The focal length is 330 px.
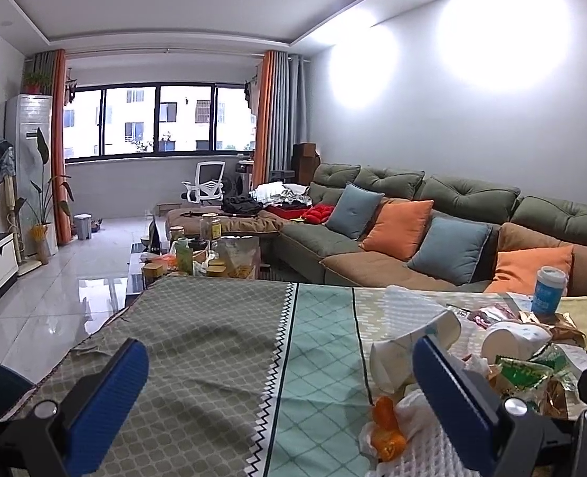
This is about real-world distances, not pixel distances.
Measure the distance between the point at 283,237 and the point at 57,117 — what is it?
2895 millimetres

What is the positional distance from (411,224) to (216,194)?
2.564 metres

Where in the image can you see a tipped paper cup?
(408, 349)

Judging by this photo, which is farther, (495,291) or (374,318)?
(495,291)

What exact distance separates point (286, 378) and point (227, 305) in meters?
0.166

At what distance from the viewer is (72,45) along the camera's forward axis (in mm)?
2568

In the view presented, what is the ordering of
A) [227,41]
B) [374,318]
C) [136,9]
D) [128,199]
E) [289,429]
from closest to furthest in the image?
[289,429] → [374,318] → [136,9] → [227,41] → [128,199]

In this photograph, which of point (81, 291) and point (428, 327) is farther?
point (81, 291)

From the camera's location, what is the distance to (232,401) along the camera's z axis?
25.1 centimetres

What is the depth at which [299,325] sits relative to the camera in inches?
15.42

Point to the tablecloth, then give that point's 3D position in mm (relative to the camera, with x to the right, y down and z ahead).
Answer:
[187,371], at (-102, 129, 285)

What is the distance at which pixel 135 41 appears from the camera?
290.7 cm

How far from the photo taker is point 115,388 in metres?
0.078

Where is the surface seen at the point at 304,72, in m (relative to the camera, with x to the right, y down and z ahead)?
(0.153, -2.171, 3.861)

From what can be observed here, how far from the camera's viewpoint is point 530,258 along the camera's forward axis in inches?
45.86

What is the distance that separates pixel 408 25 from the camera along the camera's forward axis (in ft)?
7.353

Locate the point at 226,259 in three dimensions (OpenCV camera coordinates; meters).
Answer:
(-0.263, 0.081, 1.255)

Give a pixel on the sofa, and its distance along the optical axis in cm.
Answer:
(466, 212), 165.8 cm

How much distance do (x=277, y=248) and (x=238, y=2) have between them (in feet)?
7.499

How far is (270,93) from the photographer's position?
12.287 feet

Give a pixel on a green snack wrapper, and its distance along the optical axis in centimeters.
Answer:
(524, 371), 20.4 centimeters
